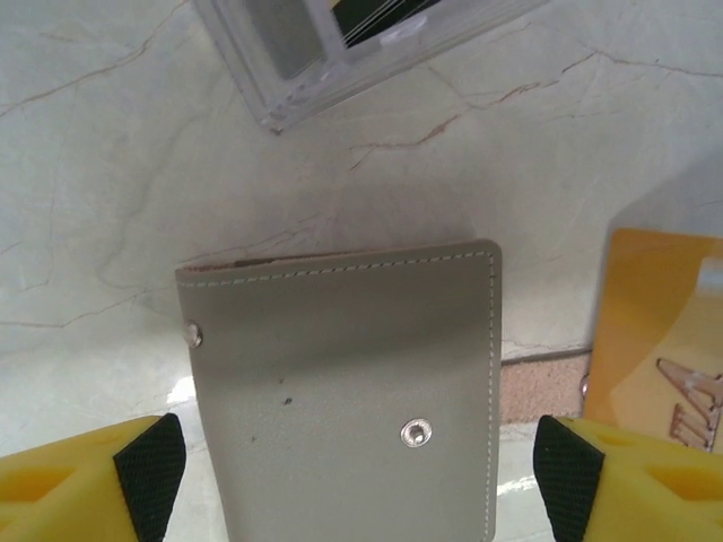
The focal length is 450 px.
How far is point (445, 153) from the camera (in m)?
0.12
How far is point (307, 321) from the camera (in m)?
0.11
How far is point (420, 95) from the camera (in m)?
0.11
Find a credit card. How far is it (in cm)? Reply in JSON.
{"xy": [661, 339], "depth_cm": 12.3}
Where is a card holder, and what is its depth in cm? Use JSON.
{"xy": [350, 373], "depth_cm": 11.7}
